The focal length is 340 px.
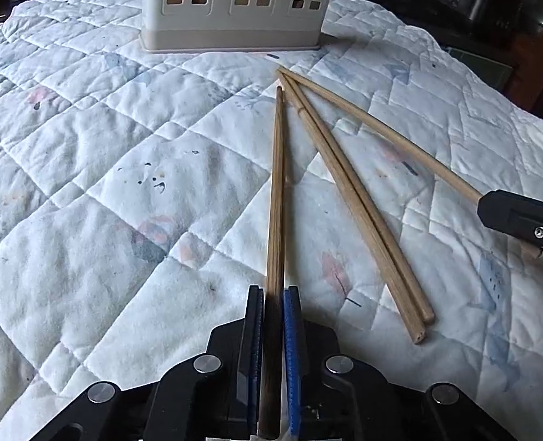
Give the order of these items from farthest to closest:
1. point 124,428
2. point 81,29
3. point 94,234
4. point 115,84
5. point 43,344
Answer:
point 81,29 → point 115,84 → point 94,234 → point 43,344 → point 124,428

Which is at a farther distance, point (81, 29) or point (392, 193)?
point (81, 29)

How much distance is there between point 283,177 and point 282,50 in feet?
0.67

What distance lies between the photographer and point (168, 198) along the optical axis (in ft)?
0.54

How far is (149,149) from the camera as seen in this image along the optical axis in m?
0.18

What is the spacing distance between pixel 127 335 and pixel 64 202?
79 mm

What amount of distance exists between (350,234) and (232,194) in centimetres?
6.3

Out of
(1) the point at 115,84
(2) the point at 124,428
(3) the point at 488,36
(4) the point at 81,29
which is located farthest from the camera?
(3) the point at 488,36

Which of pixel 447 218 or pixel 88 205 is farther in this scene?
pixel 447 218

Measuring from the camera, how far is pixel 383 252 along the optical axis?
0.518 ft

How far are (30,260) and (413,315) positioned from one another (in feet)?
0.56

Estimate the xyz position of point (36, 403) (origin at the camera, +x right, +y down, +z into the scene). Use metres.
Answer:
(-0.085, 0.067, 0.089)

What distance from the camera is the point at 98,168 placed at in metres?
0.17

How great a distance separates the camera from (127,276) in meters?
0.13

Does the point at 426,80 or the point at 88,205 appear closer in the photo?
the point at 88,205

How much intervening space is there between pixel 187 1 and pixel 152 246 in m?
0.23

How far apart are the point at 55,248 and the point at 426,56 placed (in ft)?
1.68

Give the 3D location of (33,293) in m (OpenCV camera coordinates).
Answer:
(-0.100, 0.031, 0.116)

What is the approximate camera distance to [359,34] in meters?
0.43

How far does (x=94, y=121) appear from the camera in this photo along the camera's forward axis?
194mm

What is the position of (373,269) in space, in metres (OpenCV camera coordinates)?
(0.049, 0.023, 0.158)

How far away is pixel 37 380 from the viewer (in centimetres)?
9.5

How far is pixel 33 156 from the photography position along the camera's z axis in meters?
0.17
